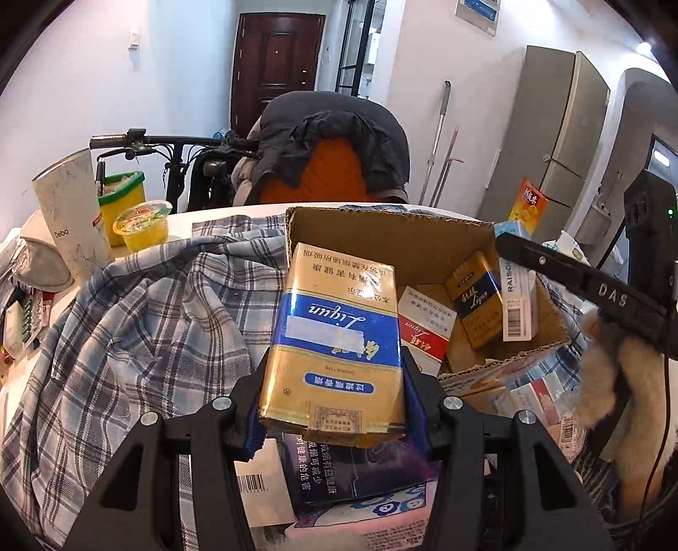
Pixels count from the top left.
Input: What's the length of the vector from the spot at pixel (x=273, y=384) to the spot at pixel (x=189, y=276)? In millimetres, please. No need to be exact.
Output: 209 mm
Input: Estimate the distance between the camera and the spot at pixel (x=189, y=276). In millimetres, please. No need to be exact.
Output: 237 mm
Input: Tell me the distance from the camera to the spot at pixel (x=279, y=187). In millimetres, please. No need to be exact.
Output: 604 mm
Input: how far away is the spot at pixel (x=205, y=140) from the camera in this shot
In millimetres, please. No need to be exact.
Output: 521 mm
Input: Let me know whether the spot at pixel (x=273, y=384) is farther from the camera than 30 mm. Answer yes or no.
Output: yes
